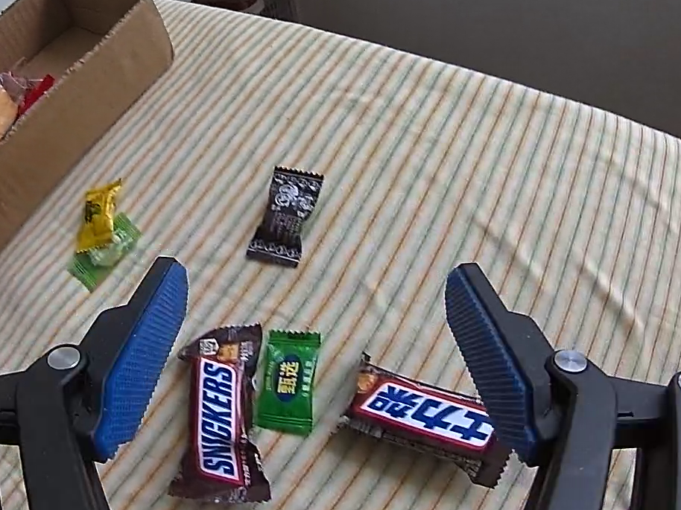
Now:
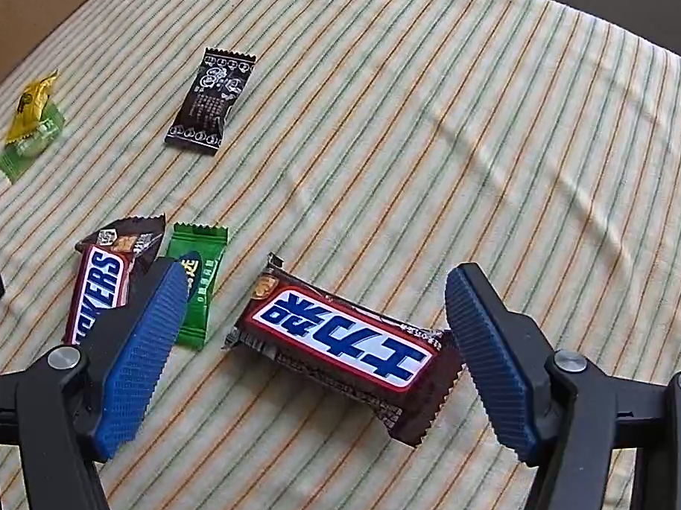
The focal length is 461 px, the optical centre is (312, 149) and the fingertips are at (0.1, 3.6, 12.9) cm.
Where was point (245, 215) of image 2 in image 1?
[332, 320]
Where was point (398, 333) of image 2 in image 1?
[475, 406]
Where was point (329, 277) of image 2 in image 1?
[410, 365]
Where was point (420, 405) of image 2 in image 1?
[493, 456]
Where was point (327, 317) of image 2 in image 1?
[420, 400]
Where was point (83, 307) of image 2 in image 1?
[204, 413]
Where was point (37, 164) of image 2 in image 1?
[115, 273]
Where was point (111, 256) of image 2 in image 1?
[221, 366]
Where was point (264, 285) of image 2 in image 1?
[365, 381]
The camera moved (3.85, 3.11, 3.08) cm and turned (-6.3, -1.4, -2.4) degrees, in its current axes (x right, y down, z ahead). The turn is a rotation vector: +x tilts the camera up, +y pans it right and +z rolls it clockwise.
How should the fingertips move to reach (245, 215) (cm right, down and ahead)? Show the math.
In image 1: (332, 320)
Lens distortion: small
Corrected for the turn = (332, 320) rotated by (6.3, 1.4, 2.4) degrees = (337, 265)
Disparity in x = 337 - 245 = 92 px
Pixels from centre = 337 - 312 = 25 px
Depth = (focal length * move right - pixels from centre * move ahead) / disparity = (461 * 3.85 - 25 * 3.08) / 92 = (1774.85 - 77) / 92 = 1697.85 / 92 = 18.5 cm
Right of the camera = (x - centre x) * depth / focal length = (245 - 312) * 18.5 / 461 = -2.7 cm
Down from the camera = (y - centre y) * depth / focal length = (215 - 149) * 18.5 / 461 = 2.6 cm
Offset = (right, down, depth) - fingertips = (-2.7, 2.6, 18.5) - (0.1, 3.6, 12.9) = (-2.8, -1.0, 5.6) cm
Would the fingertips close on that exact spot? no
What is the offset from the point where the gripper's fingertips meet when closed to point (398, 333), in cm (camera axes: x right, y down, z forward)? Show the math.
In image 1: (475, 406)
Lens distortion: too large to triangulate
Estimated depth ~ 13.3 cm
Right of the camera ~ 2.7 cm
Down from the camera ~ 5.7 cm
Offset = (right, down, depth) - fingertips = (2.7, 5.7, 13.3) - (0.1, 3.6, 12.9) = (2.6, 2.1, 0.4) cm
Would the fingertips close on that exact spot? no
